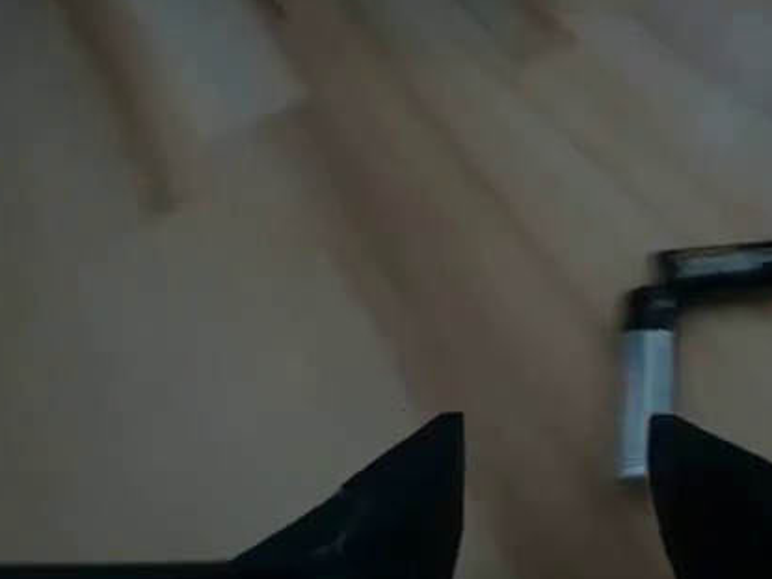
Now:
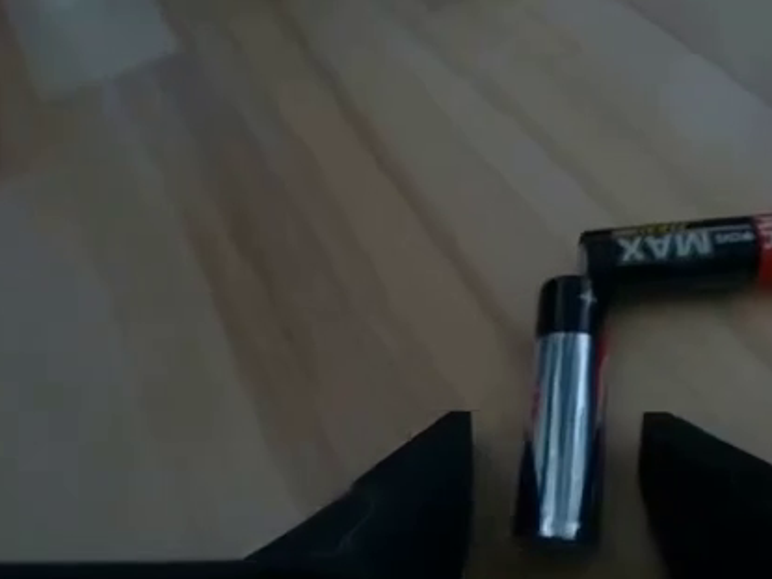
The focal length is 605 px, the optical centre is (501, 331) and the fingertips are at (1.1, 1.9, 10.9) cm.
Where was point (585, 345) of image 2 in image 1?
[661, 338]
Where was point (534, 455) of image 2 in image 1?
[623, 418]
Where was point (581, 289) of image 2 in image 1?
[657, 296]
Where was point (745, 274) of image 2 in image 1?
out of view
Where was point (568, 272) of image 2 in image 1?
[645, 283]
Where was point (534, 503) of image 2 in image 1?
[621, 453]
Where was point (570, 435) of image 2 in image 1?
[654, 403]
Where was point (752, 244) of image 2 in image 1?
out of view
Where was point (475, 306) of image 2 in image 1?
[572, 308]
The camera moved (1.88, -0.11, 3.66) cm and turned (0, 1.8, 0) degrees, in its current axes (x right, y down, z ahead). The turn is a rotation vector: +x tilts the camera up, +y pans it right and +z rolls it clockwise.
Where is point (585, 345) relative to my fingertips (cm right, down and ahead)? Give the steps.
Same point in image 1: (661, 338)
Lens distortion: small
Corrected for the turn = (661, 338) rotated by (0, -1.8, 0) degrees = (641, 338)
Disparity in x = 641 − 585 = 56 px
Pixels from centre = 641 − 501 = 140 px
Depth = (focal length × move right − pixels from centre × move ahead) ÷ disparity = (605 × 1.88 − 140 × 3.66) ÷ 56 = (1137.4 − 512.4) ÷ 56 = 625 ÷ 56 = 11.2 cm
Right of the camera = (x − centre x) × depth ÷ focal length = (585 − 501) × 11.2 ÷ 605 = 1.6 cm
Down from the camera = (y − centre y) × depth ÷ focal length = (345 − 331) × 11.2 ÷ 605 = 0.3 cm
Offset = (right, down, depth) − fingertips = (1.6, 0.3, 11.2) − (1.1, 1.9, 10.9) = (0.5, -1.6, 0.3) cm
Between the fingers? maybe
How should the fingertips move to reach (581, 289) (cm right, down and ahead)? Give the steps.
Same point in image 1: (657, 296)
Lens distortion: small
Corrected for the turn = (657, 296) rotated by (0, -1.8, 0) degrees = (637, 296)
Disparity in x = 637 − 581 = 56 px
Pixels from centre = 637 − 501 = 136 px
Depth = (focal length × move right − pixels from centre × move ahead) ÷ disparity = (605 × 1.88 − 136 × 3.66) ÷ 56 = (1137.4 − 497.76) ÷ 56 = 639.64 ÷ 56 = 11.4 cm
Right of the camera = (x − centre x) × depth ÷ focal length = (581 − 501) × 11.4 ÷ 605 = 1.5 cm
Down from the camera = (y − centre y) × depth ÷ focal length = (289 − 331) × 11.4 ÷ 605 = -0.8 cm
Offset = (right, down, depth) − fingertips = (1.5, -0.8, 11.4) − (1.1, 1.9, 10.9) = (0.4, -2.7, 0.5) cm
Between the fingers? no
